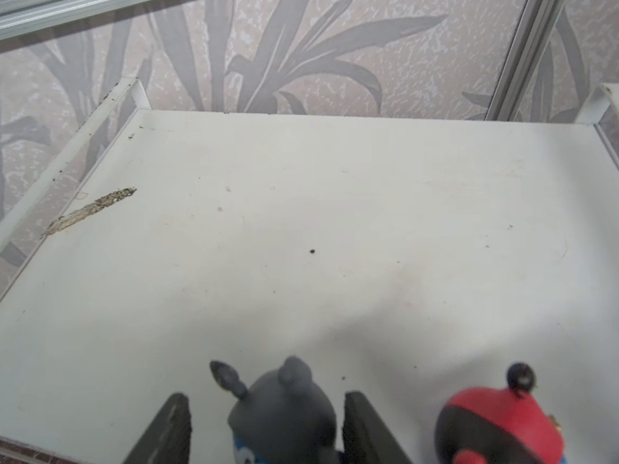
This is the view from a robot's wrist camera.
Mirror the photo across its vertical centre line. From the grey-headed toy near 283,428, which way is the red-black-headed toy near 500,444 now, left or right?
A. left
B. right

A

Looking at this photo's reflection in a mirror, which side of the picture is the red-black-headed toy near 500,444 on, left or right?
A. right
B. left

B

